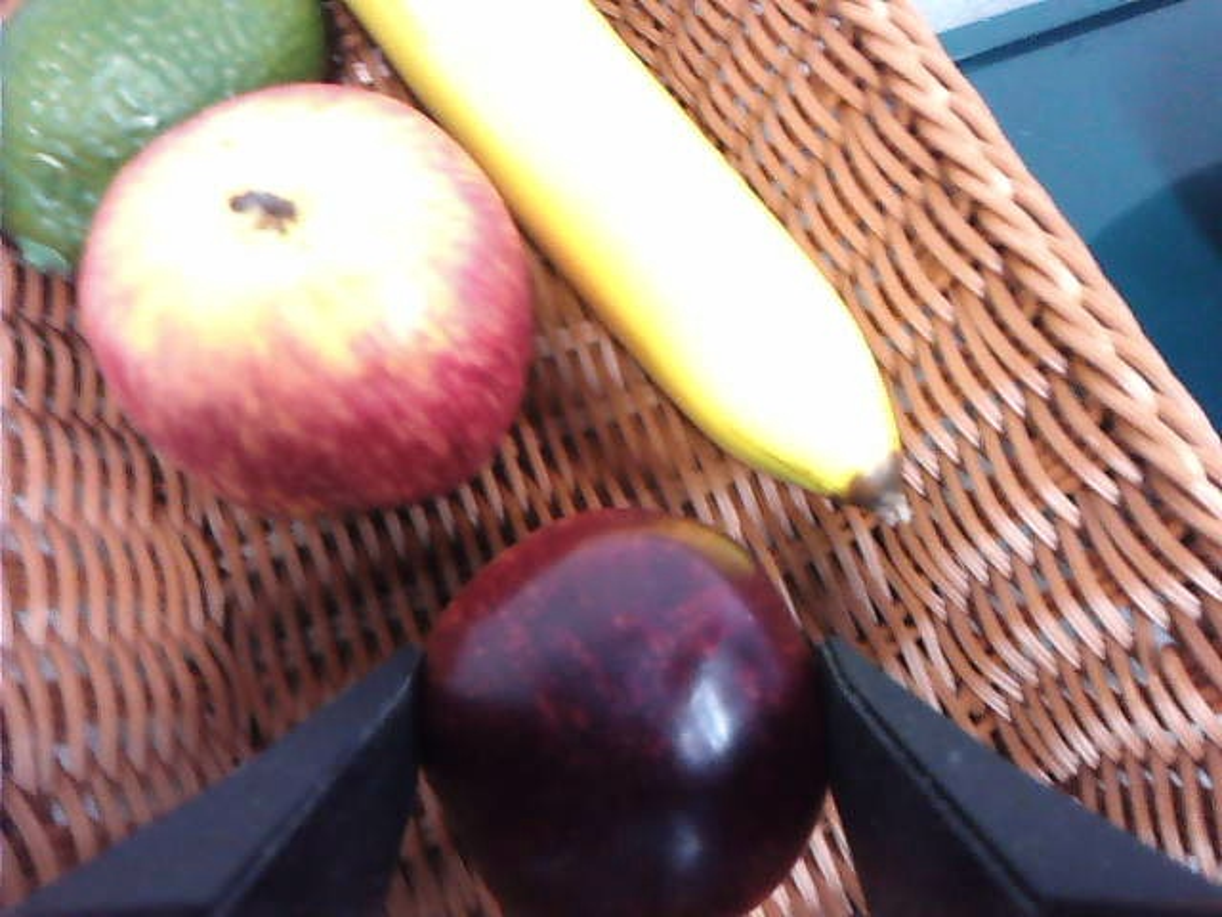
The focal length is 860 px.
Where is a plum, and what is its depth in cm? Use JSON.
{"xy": [621, 709], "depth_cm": 9.8}
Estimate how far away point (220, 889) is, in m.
0.070
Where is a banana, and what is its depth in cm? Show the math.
Location: (650, 230)
Endpoints: (583, 293), (731, 167)
Size in pixels = √((731 − 583)² + (293 − 167)²) = 194 px
Physical size ≈ 3.7 cm
Distance = focal length × physical size ÷ size in pixels = 860 × 3.7 ÷ 194 = 16.4 cm
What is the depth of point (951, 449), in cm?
16.0
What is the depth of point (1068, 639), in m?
0.149
